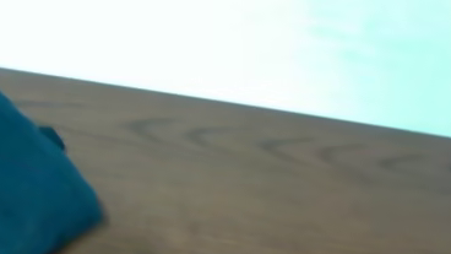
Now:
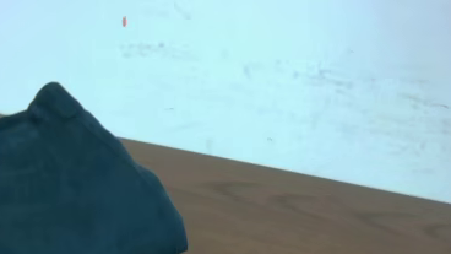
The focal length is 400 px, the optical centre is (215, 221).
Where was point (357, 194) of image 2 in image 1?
[265, 119]
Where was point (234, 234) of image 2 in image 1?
[149, 180]
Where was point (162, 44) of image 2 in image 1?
out of view
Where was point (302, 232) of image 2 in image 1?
[209, 170]
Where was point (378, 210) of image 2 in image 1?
[281, 136]
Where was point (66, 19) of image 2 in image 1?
out of view
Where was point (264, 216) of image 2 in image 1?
[176, 156]
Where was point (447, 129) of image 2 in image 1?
[346, 55]
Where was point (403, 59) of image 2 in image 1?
out of view
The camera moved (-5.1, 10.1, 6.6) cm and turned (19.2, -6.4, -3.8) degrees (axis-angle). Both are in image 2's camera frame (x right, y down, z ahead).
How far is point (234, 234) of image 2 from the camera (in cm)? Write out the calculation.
Match in image 1: (149, 180)
Lens distortion: small
Corrected for the turn = (149, 180) rotated by (-19.2, 6.4, 3.8) degrees = (192, 313)
Parallax in y = 313 - 234 = 79 px
Pixels from centre = 313 - 221 = 92 px
Depth = (focal length * move down - pixels from centre * move ahead) / parallax = (400 * 10.1 - 92 * 6.6) / 79 = (4040 - 607.2) / 79 = 3432.8 / 79 = 43.5 cm
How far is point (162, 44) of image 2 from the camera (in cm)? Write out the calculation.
Match in image 1: out of view, so can't triangulate
Estimated depth ~ 53.9 cm
